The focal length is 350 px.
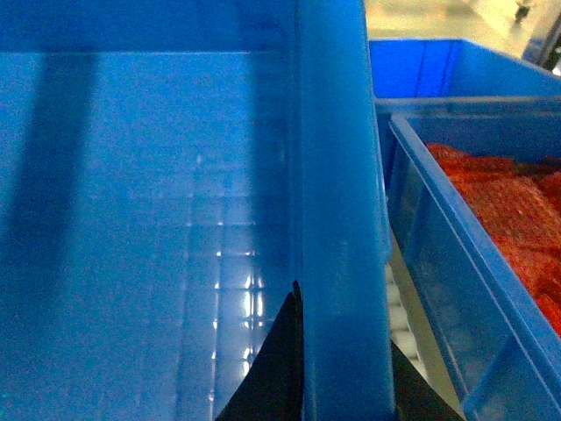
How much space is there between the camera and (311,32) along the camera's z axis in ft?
0.284

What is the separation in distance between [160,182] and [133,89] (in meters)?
0.080

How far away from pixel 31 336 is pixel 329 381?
22.3 cm

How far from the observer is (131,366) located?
0.673 ft

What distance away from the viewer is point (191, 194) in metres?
0.242

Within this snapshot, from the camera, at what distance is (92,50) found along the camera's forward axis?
27.0 cm

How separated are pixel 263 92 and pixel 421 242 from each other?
0.274 meters

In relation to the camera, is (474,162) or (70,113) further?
(474,162)

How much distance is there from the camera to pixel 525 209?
0.421 m

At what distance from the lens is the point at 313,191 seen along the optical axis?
74mm

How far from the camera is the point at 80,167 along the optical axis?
247 millimetres

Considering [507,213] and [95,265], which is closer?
[95,265]

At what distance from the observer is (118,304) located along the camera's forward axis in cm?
21.7

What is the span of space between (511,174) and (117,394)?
0.523 meters

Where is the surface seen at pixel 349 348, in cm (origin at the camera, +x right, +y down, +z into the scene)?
(1.2, 2.4, 6.5)

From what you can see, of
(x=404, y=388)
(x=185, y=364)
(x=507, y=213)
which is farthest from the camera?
(x=507, y=213)

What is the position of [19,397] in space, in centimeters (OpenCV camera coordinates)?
(-15.1, 10.2, 19.8)

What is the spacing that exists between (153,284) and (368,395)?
0.189m

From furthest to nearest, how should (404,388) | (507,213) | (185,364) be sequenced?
1. (507,213)
2. (185,364)
3. (404,388)

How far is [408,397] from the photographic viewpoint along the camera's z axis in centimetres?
6.1

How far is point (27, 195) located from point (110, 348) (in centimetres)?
12.4

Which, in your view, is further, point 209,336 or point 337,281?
point 209,336

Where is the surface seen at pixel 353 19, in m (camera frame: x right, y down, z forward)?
(0.016, -0.049, 0.086)
